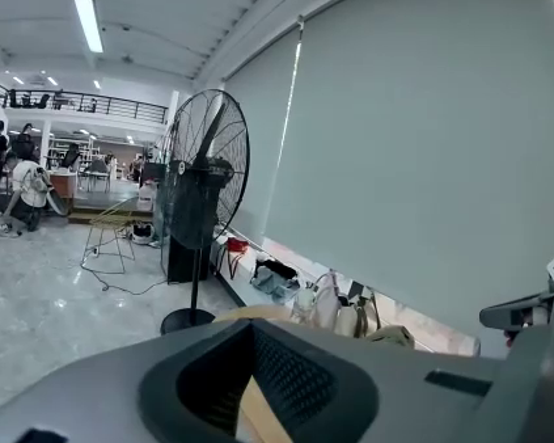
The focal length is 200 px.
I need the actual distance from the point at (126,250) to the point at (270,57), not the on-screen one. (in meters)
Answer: 2.69
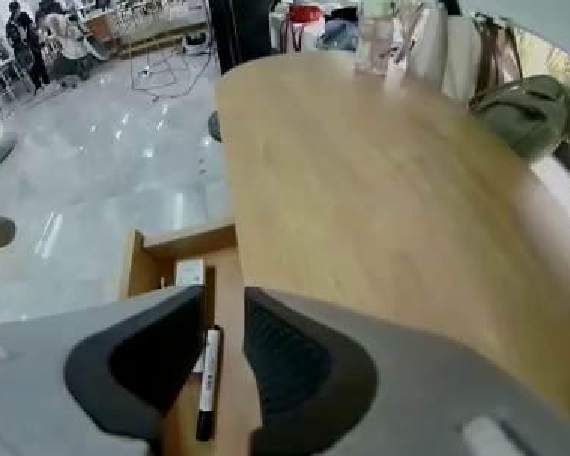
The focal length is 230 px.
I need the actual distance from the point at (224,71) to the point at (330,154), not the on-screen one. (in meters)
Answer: 1.54
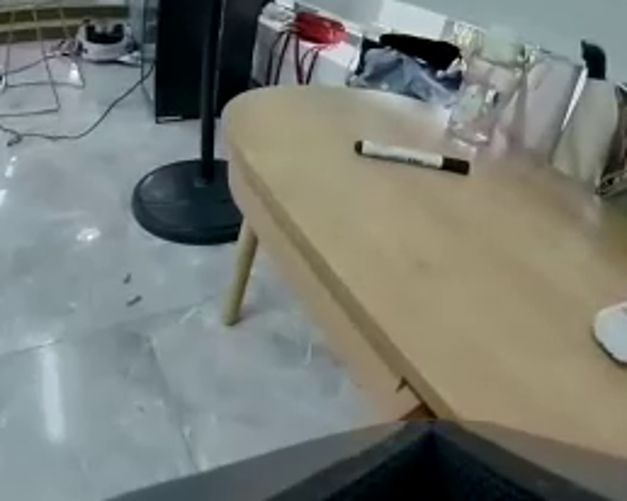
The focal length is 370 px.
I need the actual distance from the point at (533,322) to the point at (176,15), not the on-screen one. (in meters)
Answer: 1.55
